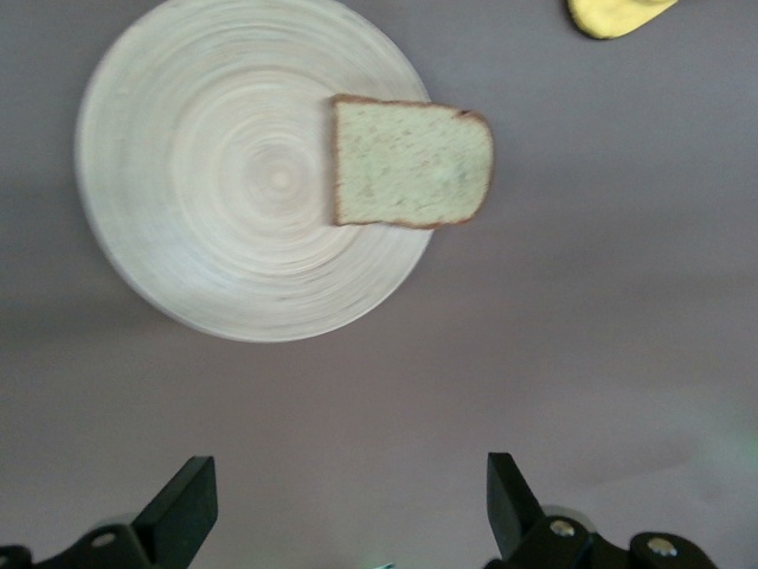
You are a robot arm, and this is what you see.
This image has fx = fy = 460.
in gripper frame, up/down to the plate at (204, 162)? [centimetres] 15.2 cm up
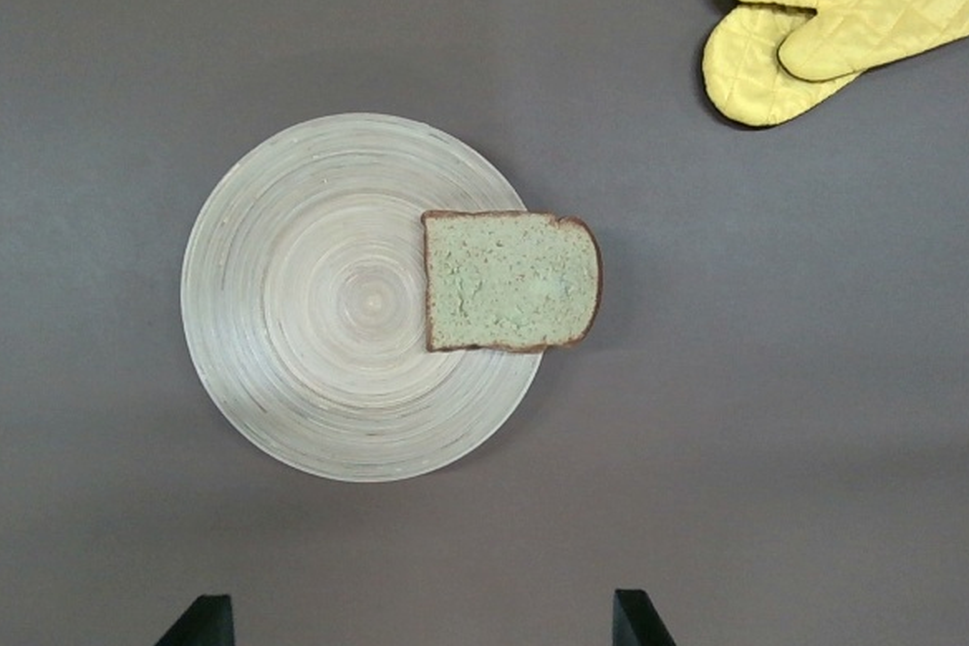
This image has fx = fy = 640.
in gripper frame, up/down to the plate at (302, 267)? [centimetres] 10.9 cm up
